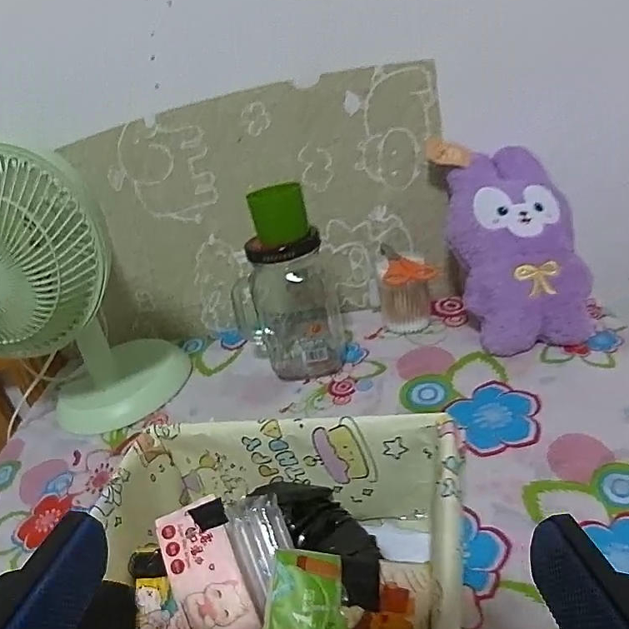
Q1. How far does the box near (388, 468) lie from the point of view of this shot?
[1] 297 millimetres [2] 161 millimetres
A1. 1

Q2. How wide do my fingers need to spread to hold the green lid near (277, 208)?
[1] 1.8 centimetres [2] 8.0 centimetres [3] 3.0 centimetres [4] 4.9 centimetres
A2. 4

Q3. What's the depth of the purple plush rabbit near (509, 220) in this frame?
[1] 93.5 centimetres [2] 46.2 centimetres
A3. 2

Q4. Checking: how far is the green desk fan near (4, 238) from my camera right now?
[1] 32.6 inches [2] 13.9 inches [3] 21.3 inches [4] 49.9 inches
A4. 2

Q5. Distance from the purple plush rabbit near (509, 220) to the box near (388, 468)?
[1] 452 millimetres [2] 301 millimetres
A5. 2

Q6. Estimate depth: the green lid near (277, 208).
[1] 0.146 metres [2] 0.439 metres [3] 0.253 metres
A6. 2

